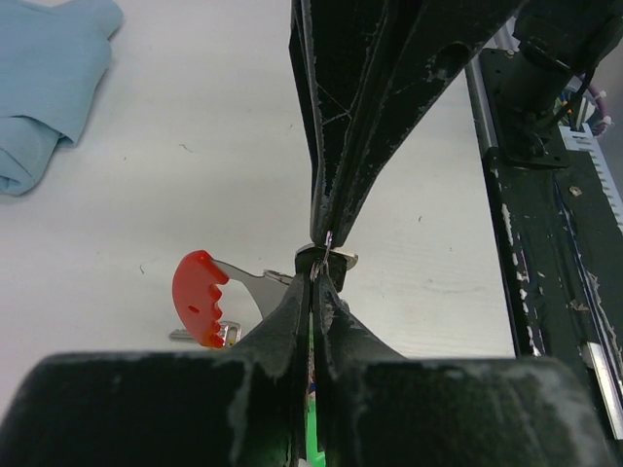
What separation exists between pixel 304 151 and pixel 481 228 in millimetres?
188

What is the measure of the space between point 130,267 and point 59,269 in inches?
2.19

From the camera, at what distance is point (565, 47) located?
1.117 feet

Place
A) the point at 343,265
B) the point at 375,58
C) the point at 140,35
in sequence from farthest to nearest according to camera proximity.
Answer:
the point at 140,35
the point at 343,265
the point at 375,58

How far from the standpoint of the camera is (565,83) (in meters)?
0.39

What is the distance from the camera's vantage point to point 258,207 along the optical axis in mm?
348

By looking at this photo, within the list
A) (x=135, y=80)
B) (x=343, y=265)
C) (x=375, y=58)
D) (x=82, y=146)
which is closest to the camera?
(x=375, y=58)

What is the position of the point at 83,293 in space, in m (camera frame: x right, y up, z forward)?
(-0.183, -0.047, 0.294)

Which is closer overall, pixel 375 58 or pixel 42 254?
pixel 375 58

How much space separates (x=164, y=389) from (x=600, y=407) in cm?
35.0

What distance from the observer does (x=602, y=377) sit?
0.29 meters

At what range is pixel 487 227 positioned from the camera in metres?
0.36

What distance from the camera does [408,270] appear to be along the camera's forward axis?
0.33m

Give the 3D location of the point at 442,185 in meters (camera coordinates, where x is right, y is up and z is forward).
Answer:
(0.125, 0.047, 0.379)

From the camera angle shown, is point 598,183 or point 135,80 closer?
point 598,183

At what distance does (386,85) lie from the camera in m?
0.09

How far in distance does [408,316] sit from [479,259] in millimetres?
90

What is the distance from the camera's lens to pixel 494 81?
45.4 centimetres

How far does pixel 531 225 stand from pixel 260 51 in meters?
0.37

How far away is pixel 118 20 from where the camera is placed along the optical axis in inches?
18.08

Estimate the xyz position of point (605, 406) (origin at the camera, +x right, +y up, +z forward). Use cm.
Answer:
(21.3, -12.8, 27.7)

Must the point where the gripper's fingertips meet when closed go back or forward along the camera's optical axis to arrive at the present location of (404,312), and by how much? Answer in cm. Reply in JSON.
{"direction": "forward", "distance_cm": 15.8}

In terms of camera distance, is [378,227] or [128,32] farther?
[128,32]

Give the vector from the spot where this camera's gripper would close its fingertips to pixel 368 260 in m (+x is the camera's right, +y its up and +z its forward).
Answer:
(0.046, -0.005, 0.180)

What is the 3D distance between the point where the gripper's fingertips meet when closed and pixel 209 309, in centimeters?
8.3

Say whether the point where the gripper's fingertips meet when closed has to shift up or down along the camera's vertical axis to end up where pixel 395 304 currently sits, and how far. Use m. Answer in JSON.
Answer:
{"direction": "down", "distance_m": 0.039}

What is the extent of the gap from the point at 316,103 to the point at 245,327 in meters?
0.23
